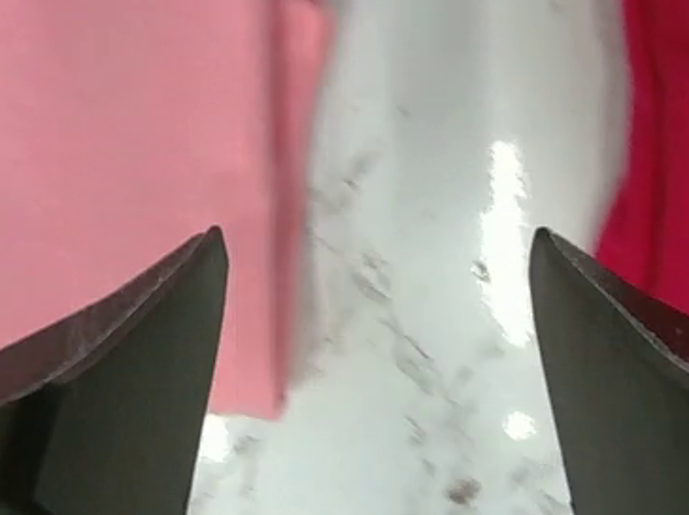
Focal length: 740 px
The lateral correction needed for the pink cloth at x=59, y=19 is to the left.
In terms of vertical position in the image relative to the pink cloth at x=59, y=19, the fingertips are further down.
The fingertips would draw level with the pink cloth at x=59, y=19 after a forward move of 9 cm.
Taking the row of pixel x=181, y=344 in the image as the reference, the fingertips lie above it.
